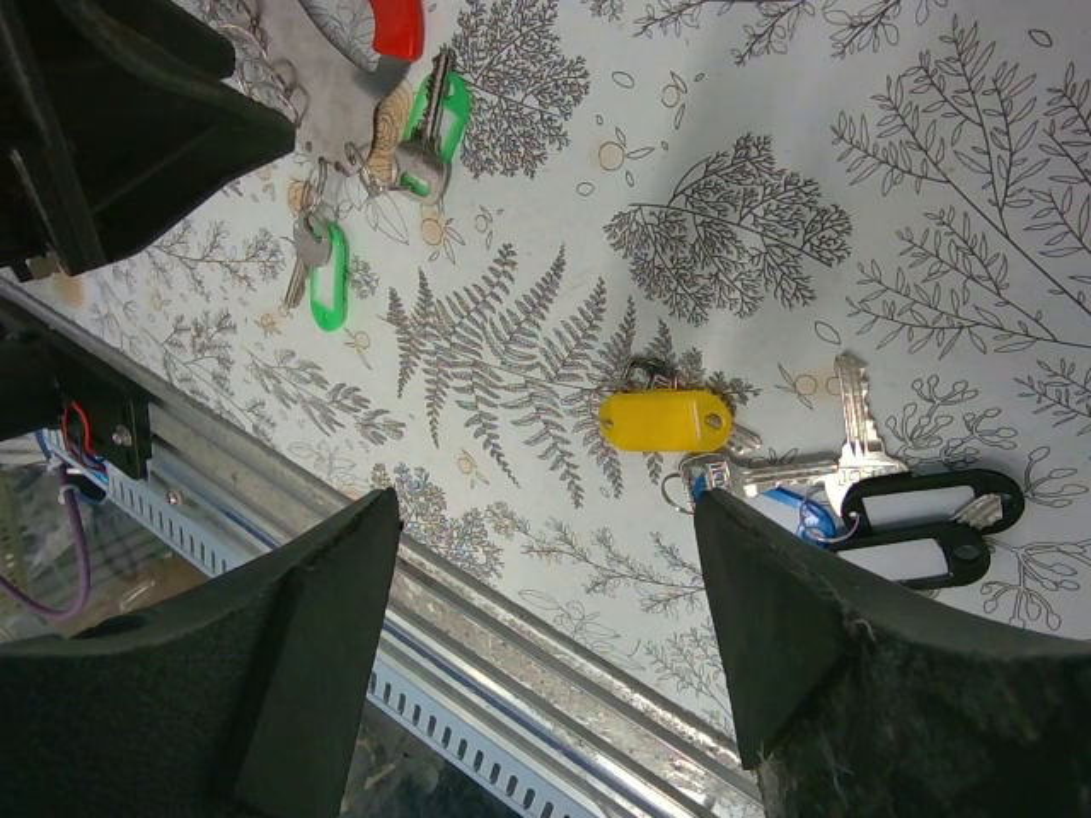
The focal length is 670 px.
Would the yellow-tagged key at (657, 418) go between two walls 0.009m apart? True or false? False.
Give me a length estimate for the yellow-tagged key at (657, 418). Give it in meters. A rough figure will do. About 0.05m.
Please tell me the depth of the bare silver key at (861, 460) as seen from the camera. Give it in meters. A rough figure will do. About 0.21m.
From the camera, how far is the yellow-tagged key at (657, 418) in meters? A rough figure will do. About 0.23m.
